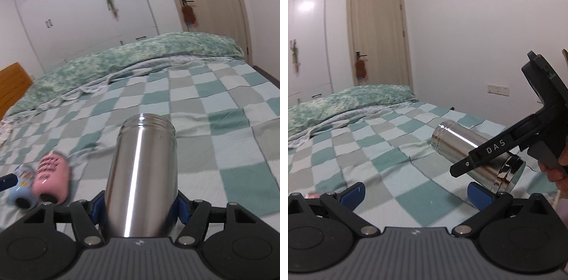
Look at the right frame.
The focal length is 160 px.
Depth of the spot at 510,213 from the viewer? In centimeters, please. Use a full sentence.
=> Along the camera's viewing axis, the spot at 510,213 is 8.5 centimeters out.
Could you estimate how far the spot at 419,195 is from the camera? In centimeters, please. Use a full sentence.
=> Measured from the camera, the spot at 419,195 is 33.5 centimeters away.
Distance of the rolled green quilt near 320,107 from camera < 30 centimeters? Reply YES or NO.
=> NO.
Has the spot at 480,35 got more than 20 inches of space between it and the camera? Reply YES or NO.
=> YES.
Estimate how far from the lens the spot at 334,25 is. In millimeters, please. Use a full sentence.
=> The depth of the spot at 334,25 is 1371 millimeters.
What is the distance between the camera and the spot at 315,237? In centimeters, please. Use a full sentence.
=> Measured from the camera, the spot at 315,237 is 4.4 centimeters away.
